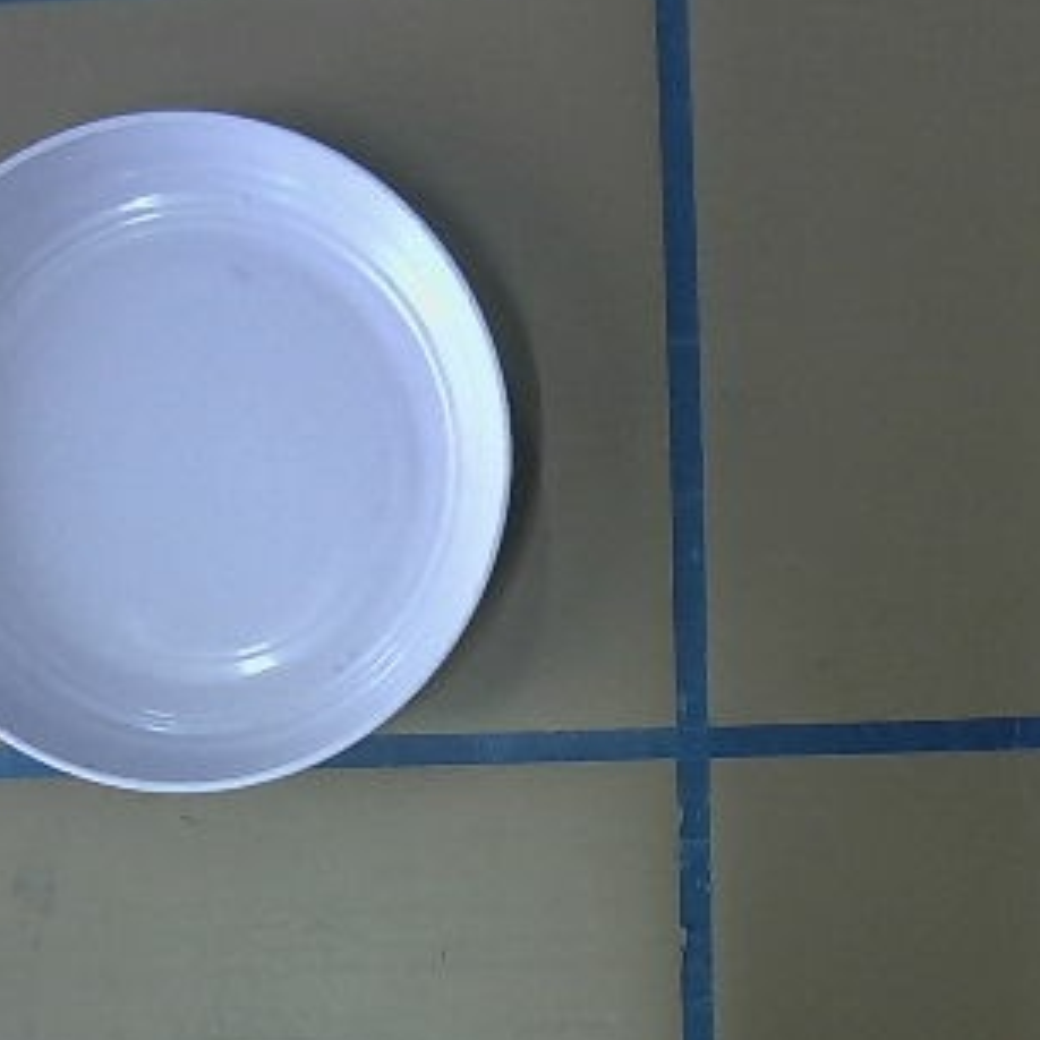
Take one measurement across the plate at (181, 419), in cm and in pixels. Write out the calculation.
Actual size ≈ 19.8 cm
Edges: (178, 113), (178, 790)
Apparent size = 790 - 113 = 677 px
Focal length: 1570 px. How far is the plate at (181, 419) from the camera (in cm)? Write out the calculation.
Depth = focal length × actual size / apparent size = 1570 × 19.8 / 677 = 45.9 cm
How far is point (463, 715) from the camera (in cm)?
48.7
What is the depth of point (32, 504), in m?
0.488
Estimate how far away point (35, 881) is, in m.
0.498
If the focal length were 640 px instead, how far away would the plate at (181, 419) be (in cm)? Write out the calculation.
Depth = focal length × actual size / apparent size = 640 × 19.8 / 677 = 18.7 cm
